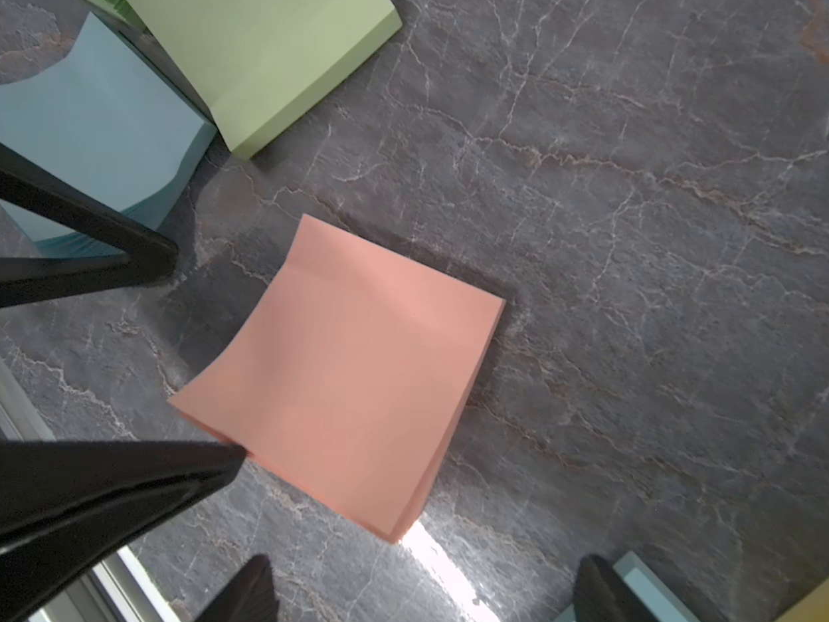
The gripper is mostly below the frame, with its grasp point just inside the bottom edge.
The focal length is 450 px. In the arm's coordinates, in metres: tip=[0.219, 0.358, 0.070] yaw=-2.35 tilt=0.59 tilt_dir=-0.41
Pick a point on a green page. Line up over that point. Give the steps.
Green page: at (270, 15)
Going straight down, the gripper lands at: (465, 498)
Offset right in the picture ~ -0.070 m
Offset up in the picture ~ 0.162 m
Picture right, in the arm's axes = (cos(yaw), sin(yaw)) = (cos(-2.35), sin(-2.35)) = (-0.703, -0.711)
Picture up, in the arm's axes = (-sin(yaw), cos(yaw)) = (0.711, -0.703)
Move = offset right * picture right + offset up * picture up = -0.070 * (-0.703, -0.711) + 0.162 * (0.711, -0.703) = (0.164, -0.064) m
Goal = tip + move = (0.219, 0.358) + (0.164, -0.064) = (0.383, 0.294) m
Distance to move = sqrt(0.164**2 + (-0.064)**2) = 0.176 m
Lined up already (within 0.02 m)? 0.176 >= 0.02, so no
